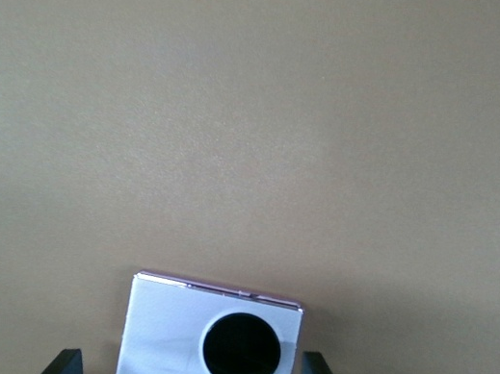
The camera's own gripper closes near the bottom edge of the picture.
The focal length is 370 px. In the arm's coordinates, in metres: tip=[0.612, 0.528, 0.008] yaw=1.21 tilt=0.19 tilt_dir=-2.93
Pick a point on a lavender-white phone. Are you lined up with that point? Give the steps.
Lavender-white phone: pixel (203, 373)
Where the gripper would land: (195, 361)
Error right in the picture ≈ 0.004 m
Error up in the picture ≈ -0.005 m
Picture right, in the arm's axes = (cos(yaw), sin(yaw)) = (cos(1.21), sin(1.21)) = (0.353, 0.936)
Picture up, in the arm's axes = (-sin(yaw), cos(yaw)) = (-0.936, 0.353)
Move = error right × picture right + error up × picture up = 0.004 × (0.353, 0.936) + (-0.005) × (-0.936, 0.353) = (0.006, 0.002) m
Goal = tip + move = (0.612, 0.528) + (0.006, 0.002) = (0.618, 0.530) m
Length of the move = √(0.006² + 0.002²) = 0.006 m
Lined up (within 0.02 m)? 0.006 < 0.02, so yes
